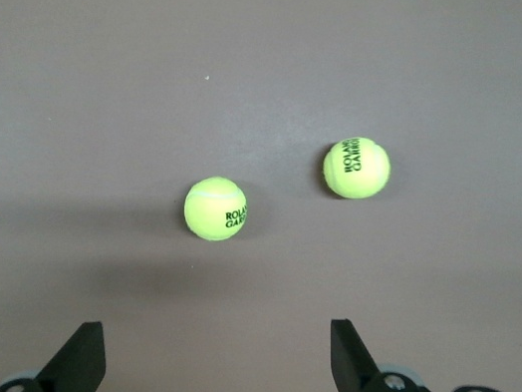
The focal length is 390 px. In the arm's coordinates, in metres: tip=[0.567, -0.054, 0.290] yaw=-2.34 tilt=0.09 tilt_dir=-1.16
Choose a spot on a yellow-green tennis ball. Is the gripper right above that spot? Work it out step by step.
Yellow-green tennis ball: pixel (215, 206)
Where the gripper would land: (222, 239)
Error right in the picture ≈ -0.007 m
Error up in the picture ≈ 0.033 m
Picture right, in the arm's axes = (cos(yaw), sin(yaw)) = (cos(-2.34), sin(-2.34)) = (-0.696, -0.718)
Picture up, in the arm's axes = (-sin(yaw), cos(yaw)) = (0.718, -0.696)
Move = error right * picture right + error up * picture up = -0.007 * (-0.696, -0.718) + 0.033 * (0.718, -0.696) = (0.029, -0.018) m
New position = tip + move = (0.567, -0.054) + (0.029, -0.018) = (0.596, -0.072) m
Distance to move = sqrt(0.029^2 + (-0.018)^2) = 0.034 m
Lined up (within 0.02 m)? 0.034 >= 0.02, so no
